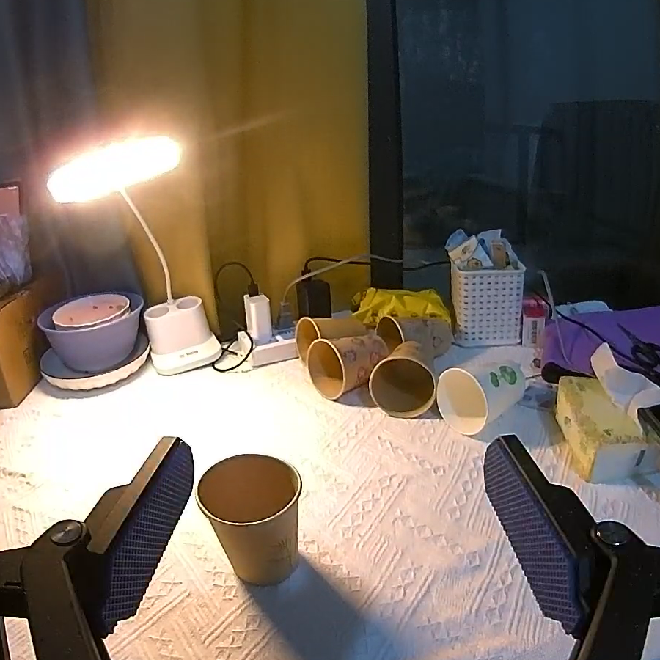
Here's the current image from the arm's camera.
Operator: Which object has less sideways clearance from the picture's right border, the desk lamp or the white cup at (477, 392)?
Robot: the white cup
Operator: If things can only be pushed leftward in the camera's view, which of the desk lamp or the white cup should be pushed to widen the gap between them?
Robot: the desk lamp
